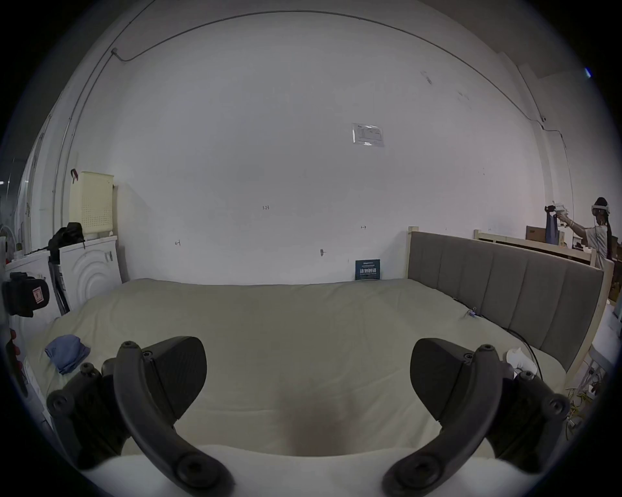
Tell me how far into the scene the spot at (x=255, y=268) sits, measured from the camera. About 110.6 centimeters
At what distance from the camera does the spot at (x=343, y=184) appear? About 108.5 centimeters
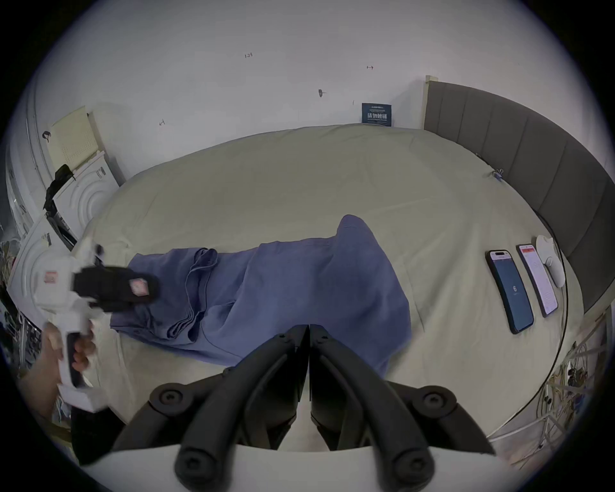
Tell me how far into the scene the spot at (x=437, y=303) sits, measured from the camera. About 17.9 centimeters
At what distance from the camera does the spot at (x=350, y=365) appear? About 6.2 centimeters
